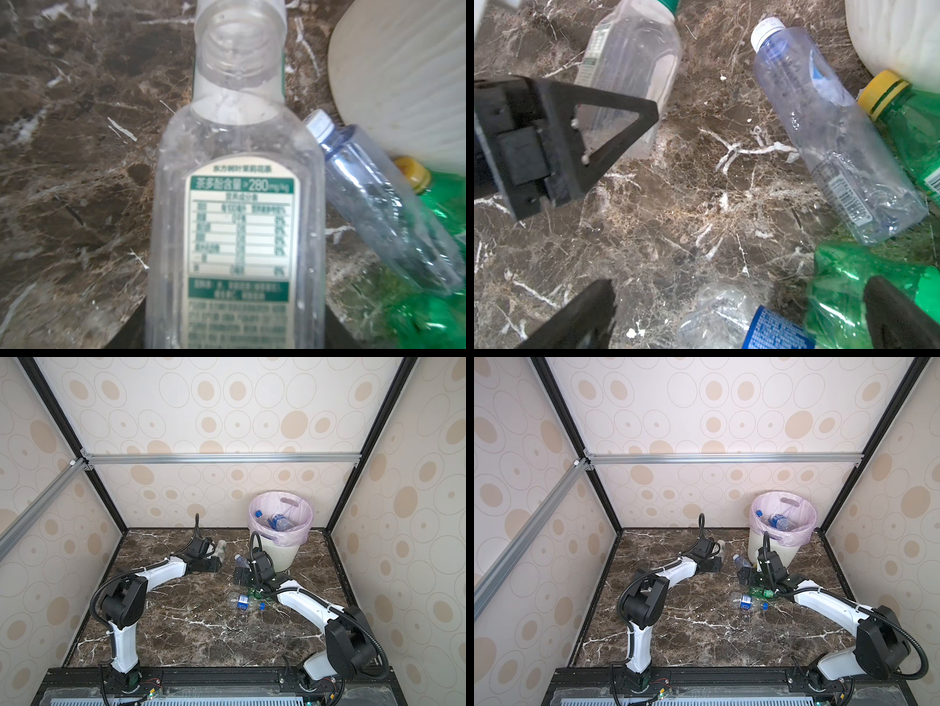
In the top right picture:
TCP correction for the crushed blue-labelled bottle at (770, 344)	right: 0.02 m, down: 0.09 m
TCP advance needed to reach the crushed blue-labelled bottle at (770, 344)	0.03 m
